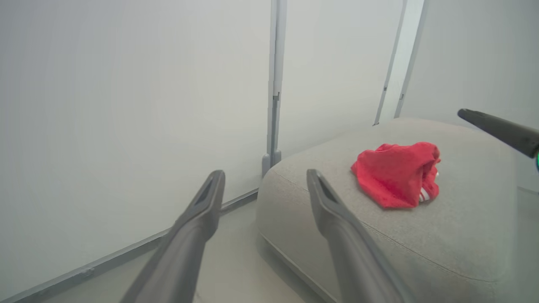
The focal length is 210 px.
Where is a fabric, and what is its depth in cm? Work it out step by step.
Position in the image: (393, 169)
Edge pixels: (394, 144), (397, 207)
Apparent size = sqrt((397 - 394)^2 + (207 - 144)^2) = 63 px
Actual size ≈ 12.2 cm
Depth = focal length * actual size / apparent size = 210 * 12.2 / 63 = 40.7 cm
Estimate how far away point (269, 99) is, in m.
0.826
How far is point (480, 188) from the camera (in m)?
0.449
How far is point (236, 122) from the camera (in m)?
0.754
